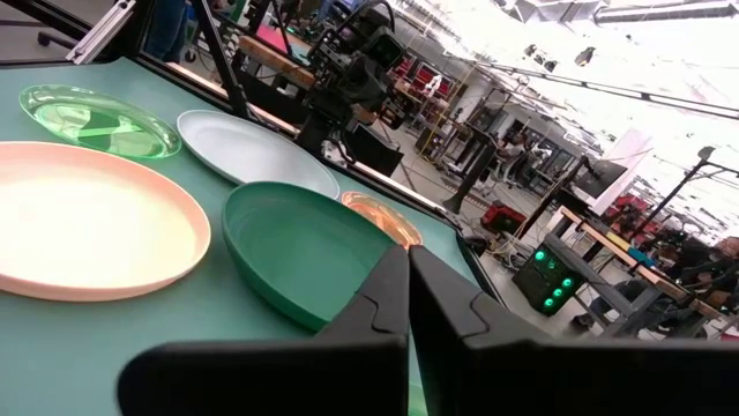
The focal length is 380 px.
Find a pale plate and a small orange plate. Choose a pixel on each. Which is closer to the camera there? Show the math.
Pale plate: at (243, 149), depth ~ 60.2 cm
Small orange plate: at (409, 235), depth ~ 66.4 cm
Depths: 60.2 < 66.4
Answer: pale plate
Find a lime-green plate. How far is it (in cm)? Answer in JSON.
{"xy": [88, 117], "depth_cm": 43.7}
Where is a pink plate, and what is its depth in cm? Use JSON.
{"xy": [106, 227], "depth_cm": 31.1}
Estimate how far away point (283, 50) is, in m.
2.15
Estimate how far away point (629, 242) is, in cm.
333.0
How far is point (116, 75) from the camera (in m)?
0.59
